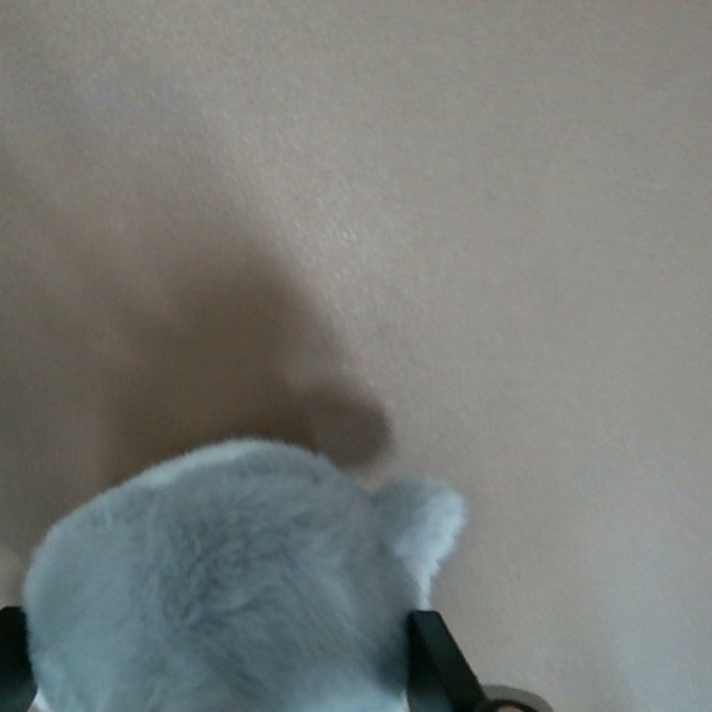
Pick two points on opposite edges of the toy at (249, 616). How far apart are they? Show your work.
Real size ≈ 8.0 cm
Endpoints: (27, 616), (404, 616)
Size in pixels = 404 − 27 = 377 px
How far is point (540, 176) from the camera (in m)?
0.145
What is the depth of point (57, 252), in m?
0.134
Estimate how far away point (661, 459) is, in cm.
19.4
